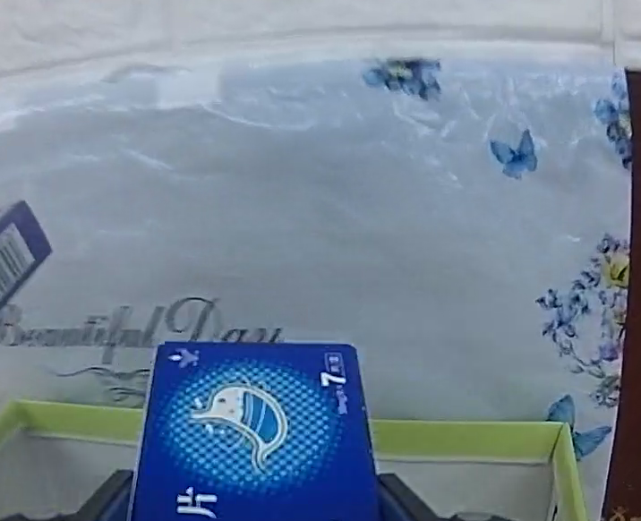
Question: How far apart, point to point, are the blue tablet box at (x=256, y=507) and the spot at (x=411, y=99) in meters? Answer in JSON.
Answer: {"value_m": 0.188}

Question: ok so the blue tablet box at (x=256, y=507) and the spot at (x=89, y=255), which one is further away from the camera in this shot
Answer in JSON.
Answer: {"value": "spot at (x=89, y=255)"}

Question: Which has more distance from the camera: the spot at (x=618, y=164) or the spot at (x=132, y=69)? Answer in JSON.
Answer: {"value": "spot at (x=132, y=69)"}

